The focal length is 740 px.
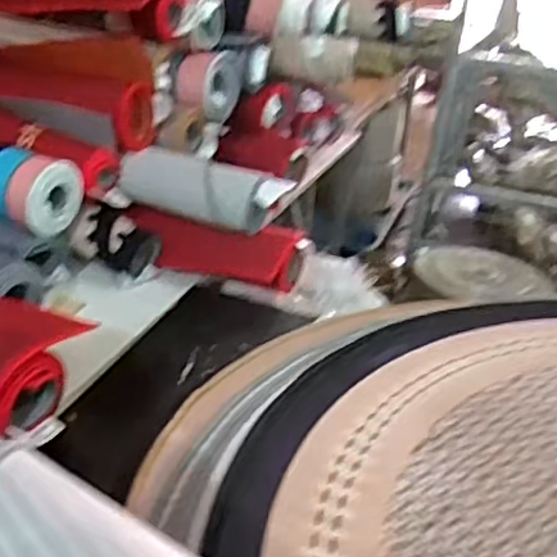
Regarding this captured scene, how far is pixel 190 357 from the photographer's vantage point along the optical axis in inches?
45.38

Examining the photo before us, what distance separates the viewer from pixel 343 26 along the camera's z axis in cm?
183.2

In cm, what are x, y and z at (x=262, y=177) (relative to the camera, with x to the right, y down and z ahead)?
(-3.0, -17.8, 131.0)

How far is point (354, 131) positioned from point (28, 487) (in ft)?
7.547

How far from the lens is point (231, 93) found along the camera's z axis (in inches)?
62.25

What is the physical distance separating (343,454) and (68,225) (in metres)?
0.904

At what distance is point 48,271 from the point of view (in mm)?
1292

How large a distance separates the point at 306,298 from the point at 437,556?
3.145 feet

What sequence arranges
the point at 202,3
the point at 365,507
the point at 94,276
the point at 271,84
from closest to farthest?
1. the point at 365,507
2. the point at 94,276
3. the point at 202,3
4. the point at 271,84

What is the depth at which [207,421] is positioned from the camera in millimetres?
709

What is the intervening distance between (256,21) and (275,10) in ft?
0.185

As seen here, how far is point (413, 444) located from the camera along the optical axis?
1.934 feet

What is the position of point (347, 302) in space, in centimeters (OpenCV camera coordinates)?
(12.7, 4.5, 139.5)

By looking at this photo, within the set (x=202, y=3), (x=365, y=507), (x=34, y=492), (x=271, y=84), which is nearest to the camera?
(x=34, y=492)

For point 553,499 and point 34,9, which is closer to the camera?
point 553,499

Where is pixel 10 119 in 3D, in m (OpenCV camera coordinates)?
(-0.521, -0.309, 1.401)

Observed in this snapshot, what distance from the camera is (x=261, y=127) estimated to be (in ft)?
5.522

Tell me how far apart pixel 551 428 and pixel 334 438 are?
19.2 cm

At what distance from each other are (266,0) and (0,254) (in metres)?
0.796

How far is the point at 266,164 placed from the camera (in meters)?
1.693

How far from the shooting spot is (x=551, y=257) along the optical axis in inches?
96.64

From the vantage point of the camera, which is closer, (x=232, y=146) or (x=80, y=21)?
(x=80, y=21)
